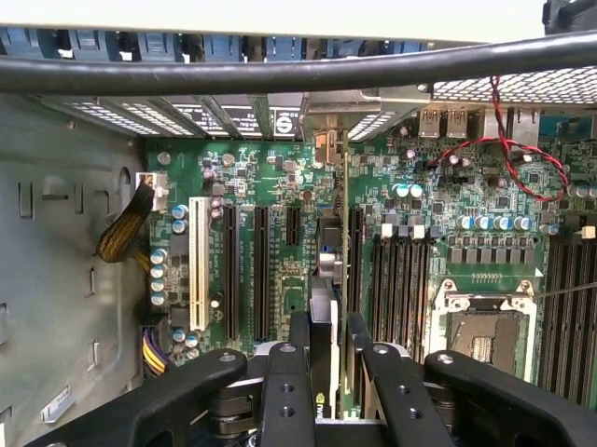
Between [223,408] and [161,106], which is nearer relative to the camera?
[223,408]

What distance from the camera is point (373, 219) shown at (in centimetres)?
24.6

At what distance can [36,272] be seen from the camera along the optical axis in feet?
0.472

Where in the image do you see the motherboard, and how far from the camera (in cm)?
(280,186), 24.3 cm

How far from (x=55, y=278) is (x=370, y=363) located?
0.137m

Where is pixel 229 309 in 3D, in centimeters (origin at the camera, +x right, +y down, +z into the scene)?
(-4.5, 5.4, 24.2)

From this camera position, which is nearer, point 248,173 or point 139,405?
point 139,405

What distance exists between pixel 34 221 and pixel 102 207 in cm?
5.6

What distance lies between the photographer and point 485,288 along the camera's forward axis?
9.98 inches

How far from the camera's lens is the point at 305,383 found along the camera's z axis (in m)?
0.091

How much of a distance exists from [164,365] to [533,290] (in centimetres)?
24.8

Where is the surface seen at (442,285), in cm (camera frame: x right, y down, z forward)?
(9.9, 4.0, 25.1)

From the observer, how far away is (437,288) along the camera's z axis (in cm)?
25.2

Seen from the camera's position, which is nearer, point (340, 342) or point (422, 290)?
point (340, 342)

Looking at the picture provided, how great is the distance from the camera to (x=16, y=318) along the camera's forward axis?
13.3 centimetres

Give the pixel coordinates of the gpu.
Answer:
[326, 256]

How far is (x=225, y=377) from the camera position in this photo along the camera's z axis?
96 millimetres

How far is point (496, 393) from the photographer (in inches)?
3.44

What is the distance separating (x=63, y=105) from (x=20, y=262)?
0.202ft
